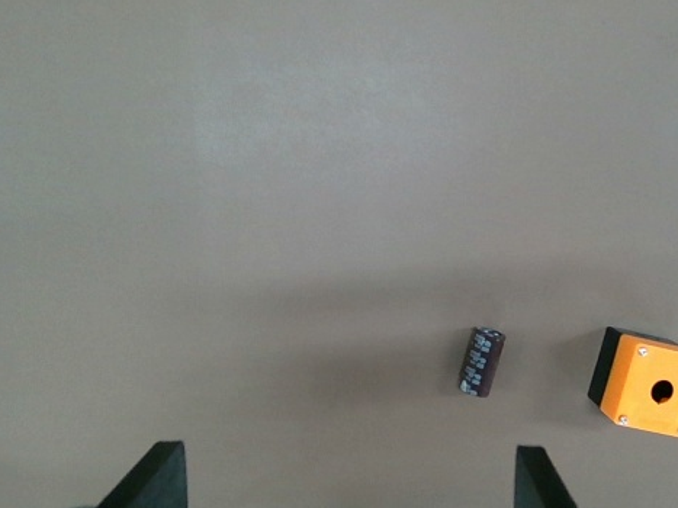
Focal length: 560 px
- What distance is the surface at 285,77 from the camera at? Round it.
- Close to 0.52 m.
- How far into the scene is the surface at 243,346, counting from the camera? Round it.
- Around 0.55 m.
- Give me the direct distance from the surface at 243,346 to the surface at 312,221. Round it.
- Just about 0.14 m.
- The surface at 52,301 is how far from the camera? Round it.
- 0.55 m, roughly.
- What's the distance to the surface at 312,221 from the camera position? Round it.
- Roughly 0.53 m.
- What distance is the surface at 141,206 from the camera at? Round it.
- It's roughly 0.54 m from the lens.
- What's the distance to the surface at 153,415 from the camera position? Round it.
- Somewhere near 0.56 m.
- From where this photo was taken, how far away is the surface at 434,433? Round it.
- Looks like 0.55 m.
